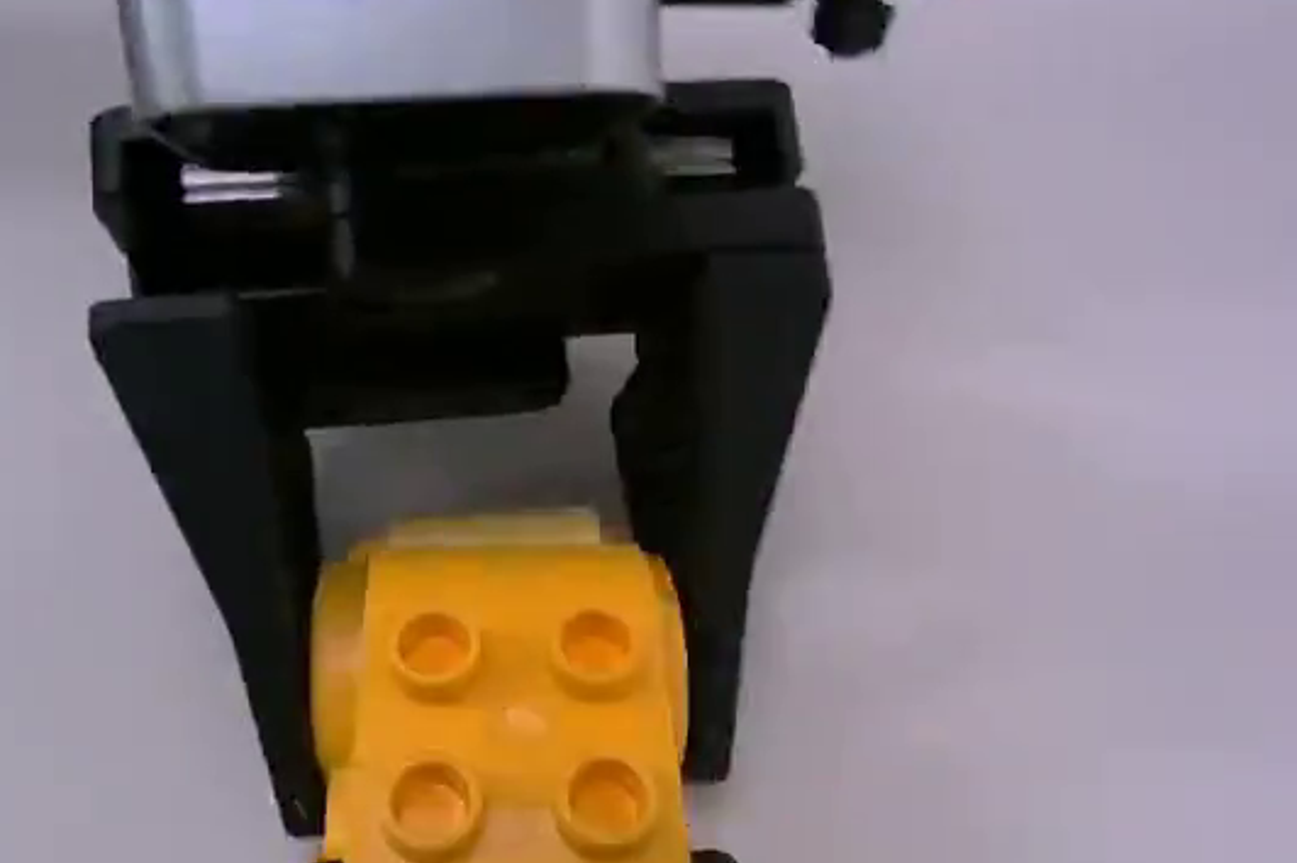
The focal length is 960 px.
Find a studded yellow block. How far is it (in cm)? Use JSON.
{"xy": [498, 654], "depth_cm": 9.7}
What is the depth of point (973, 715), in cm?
17.0
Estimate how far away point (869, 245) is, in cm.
24.3
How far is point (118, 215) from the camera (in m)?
0.128
